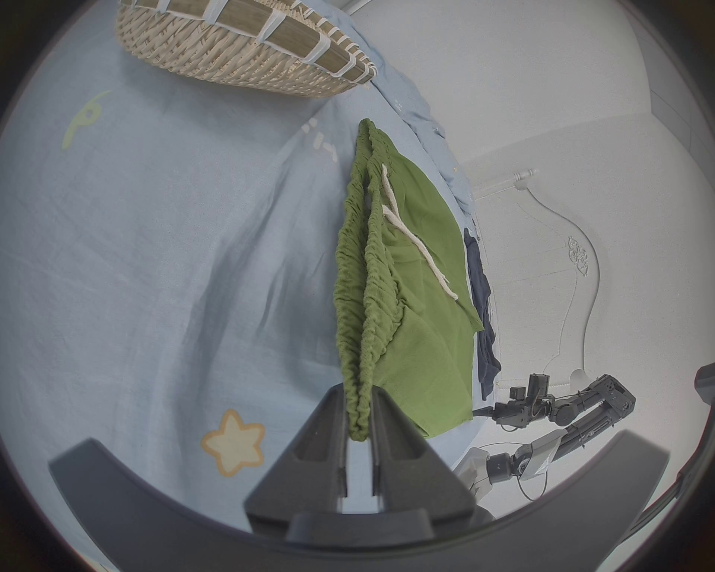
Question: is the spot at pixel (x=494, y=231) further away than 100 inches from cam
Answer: no

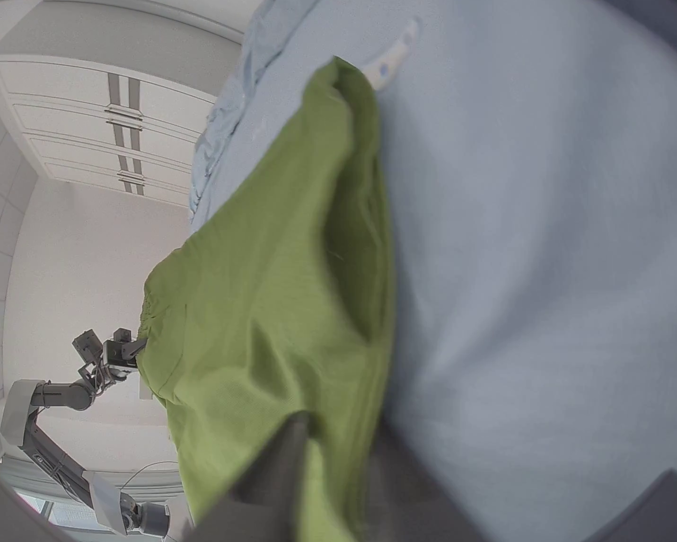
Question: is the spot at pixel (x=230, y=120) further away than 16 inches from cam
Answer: yes

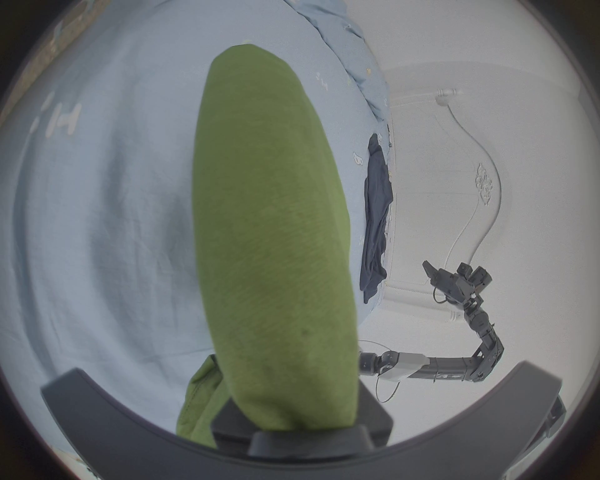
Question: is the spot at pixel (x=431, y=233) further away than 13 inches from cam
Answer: yes

